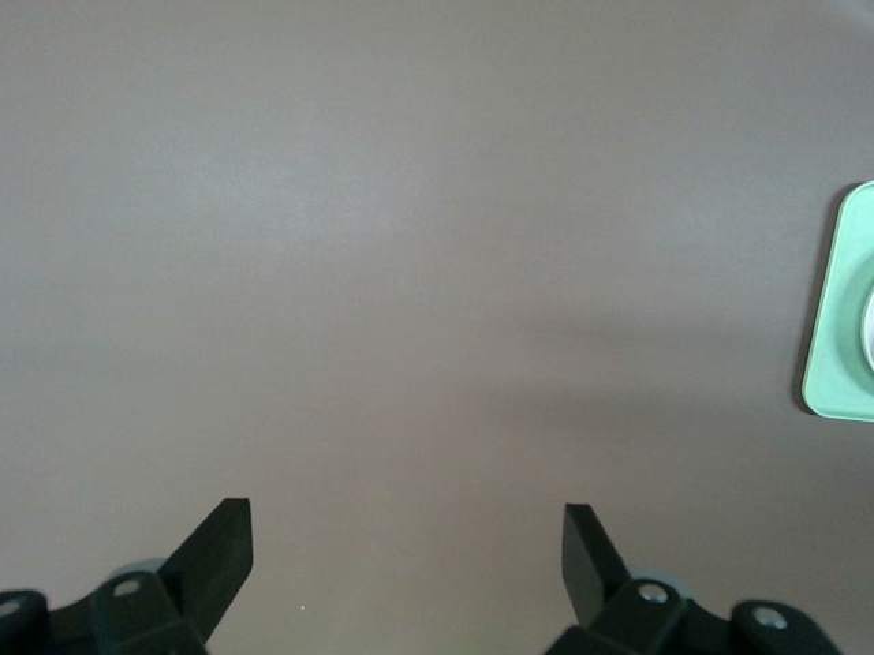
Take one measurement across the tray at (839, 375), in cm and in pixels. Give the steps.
Physical size ≈ 22.7 cm
Edges: (837, 217), (837, 418)
Size in the image = 418 - 217 = 201 px
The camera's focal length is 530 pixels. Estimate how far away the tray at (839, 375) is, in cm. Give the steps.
Depth = focal length × physical size / size in the image = 530 × 22.7 / 201 = 59.9 cm
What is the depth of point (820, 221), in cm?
58.1
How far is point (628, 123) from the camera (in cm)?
57.1
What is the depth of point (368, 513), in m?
0.645
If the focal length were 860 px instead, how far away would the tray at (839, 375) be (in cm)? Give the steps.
Depth = focal length × physical size / size in the image = 860 × 22.7 / 201 = 97.1 cm
